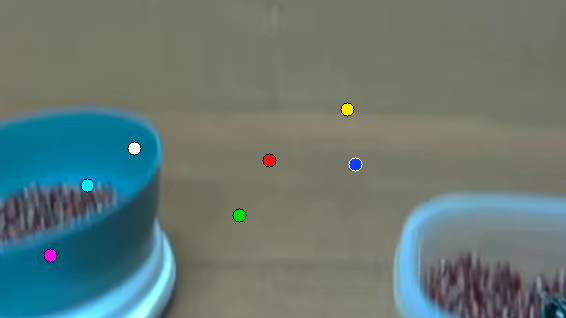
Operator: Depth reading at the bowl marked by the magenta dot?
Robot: 11.1 in
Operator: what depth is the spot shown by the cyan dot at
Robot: 16.3 in
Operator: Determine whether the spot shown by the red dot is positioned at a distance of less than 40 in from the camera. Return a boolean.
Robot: True
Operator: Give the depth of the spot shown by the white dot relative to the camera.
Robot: 15.4 in
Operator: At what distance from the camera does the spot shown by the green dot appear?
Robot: 18.4 in
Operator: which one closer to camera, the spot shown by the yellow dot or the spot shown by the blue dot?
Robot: The spot shown by the blue dot
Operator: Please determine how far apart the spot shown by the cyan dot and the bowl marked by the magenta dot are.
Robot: 5.4 in
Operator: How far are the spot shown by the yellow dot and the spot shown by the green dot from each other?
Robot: 8.7 in
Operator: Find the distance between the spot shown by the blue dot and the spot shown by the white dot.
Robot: 8.7 in
